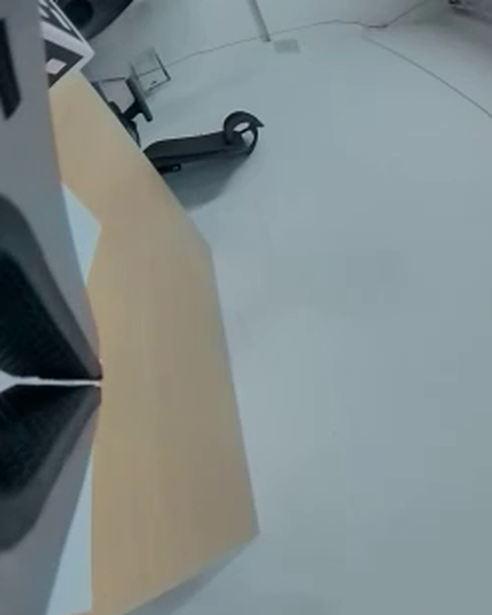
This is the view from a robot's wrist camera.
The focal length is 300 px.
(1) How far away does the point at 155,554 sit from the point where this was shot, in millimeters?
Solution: 321 millimetres.
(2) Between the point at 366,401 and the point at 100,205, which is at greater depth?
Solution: The point at 366,401.
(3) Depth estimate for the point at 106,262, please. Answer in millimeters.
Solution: 501 millimetres.
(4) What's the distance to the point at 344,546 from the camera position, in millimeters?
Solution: 562 millimetres.
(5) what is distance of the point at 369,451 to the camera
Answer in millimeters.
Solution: 662 millimetres.
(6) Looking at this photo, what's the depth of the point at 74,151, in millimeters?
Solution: 516 millimetres.
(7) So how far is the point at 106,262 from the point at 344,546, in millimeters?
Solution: 821 millimetres.
